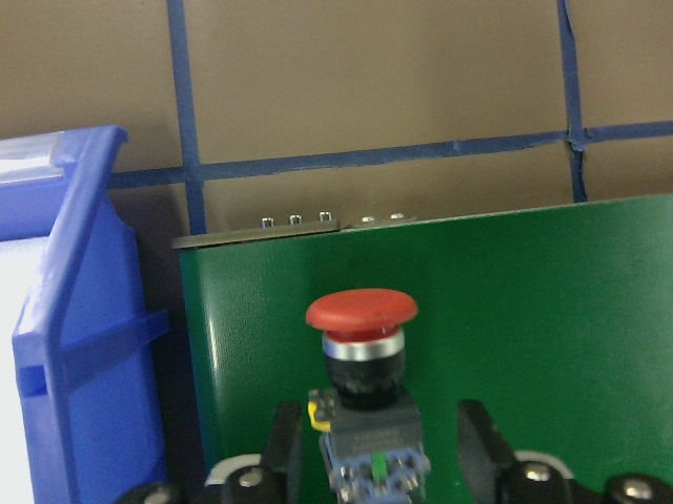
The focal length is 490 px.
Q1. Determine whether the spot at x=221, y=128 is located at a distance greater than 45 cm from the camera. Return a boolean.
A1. false

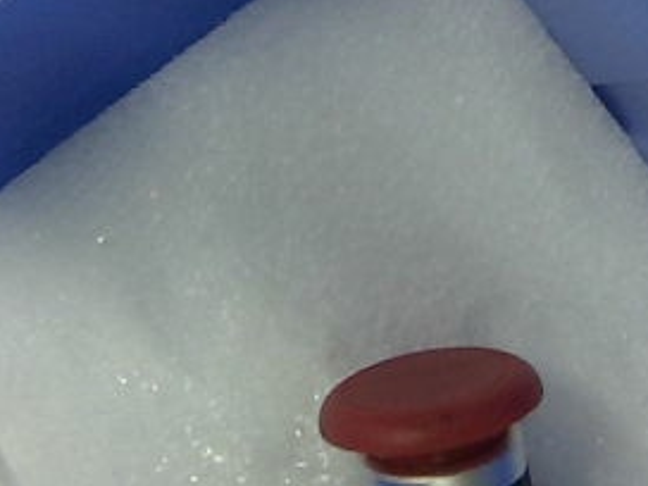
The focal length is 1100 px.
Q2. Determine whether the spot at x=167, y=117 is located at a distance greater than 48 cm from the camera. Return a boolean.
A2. false

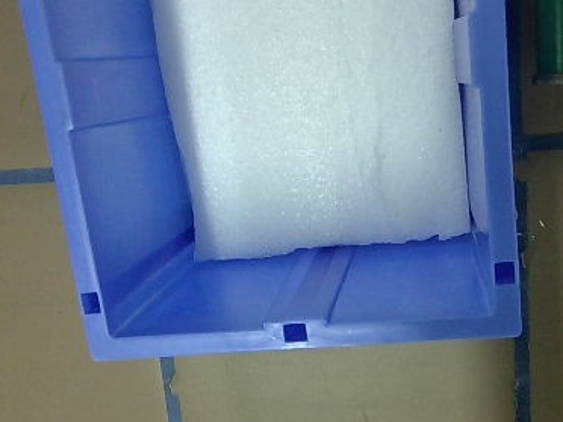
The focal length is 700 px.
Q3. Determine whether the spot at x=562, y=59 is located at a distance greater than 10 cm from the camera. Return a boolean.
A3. true

